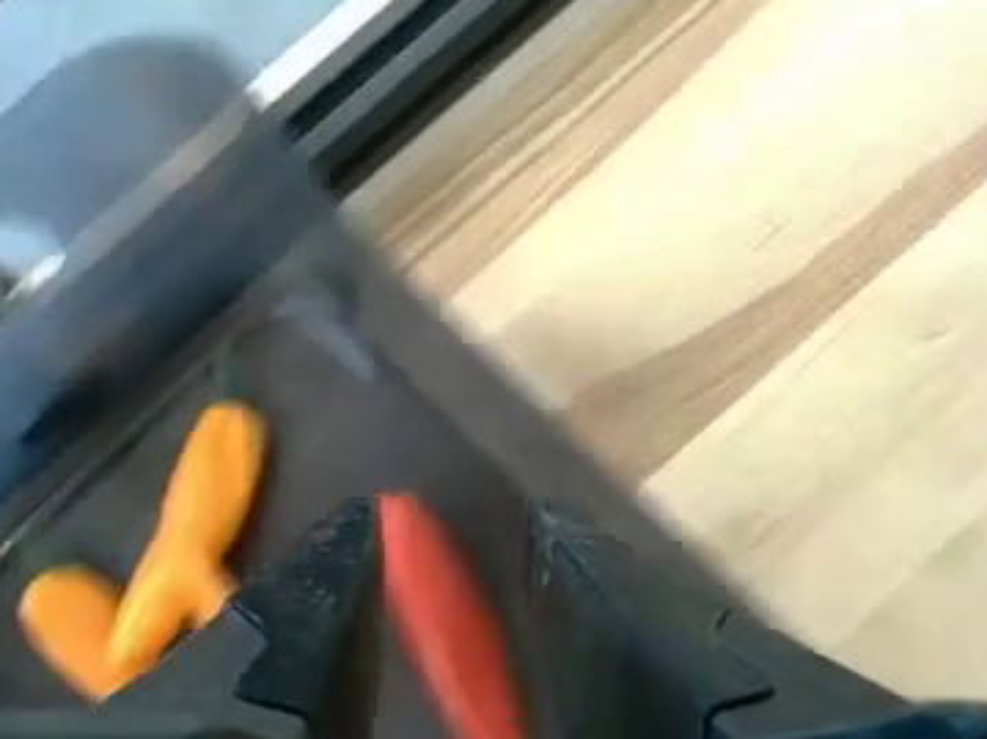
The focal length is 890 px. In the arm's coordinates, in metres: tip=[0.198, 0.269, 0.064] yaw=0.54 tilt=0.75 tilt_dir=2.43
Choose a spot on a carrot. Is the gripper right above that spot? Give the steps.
Carrot: at (449, 624)
Where the gripper would land: (536, 605)
Offset right in the picture: about -0.015 m
Offset up in the picture: about -0.005 m
Picture right, in the arm's axes = (cos(yaw), sin(yaw)) = (cos(0.54), sin(0.54)) = (0.858, 0.514)
Picture up, in the arm's axes = (-sin(yaw), cos(yaw)) = (-0.514, 0.858)
Move = offset right * picture right + offset up * picture up = -0.015 * (0.858, 0.514) + (-0.005) * (-0.514, 0.858) = (-0.010, -0.012) m
Goal = tip + move = (0.198, 0.269) + (-0.010, -0.012) = (0.188, 0.257) m
Distance to move = sqrt((-0.010)^2 + (-0.012)^2) = 0.016 m
Lined up (within 0.02 m)? 0.016 < 0.02, so yes
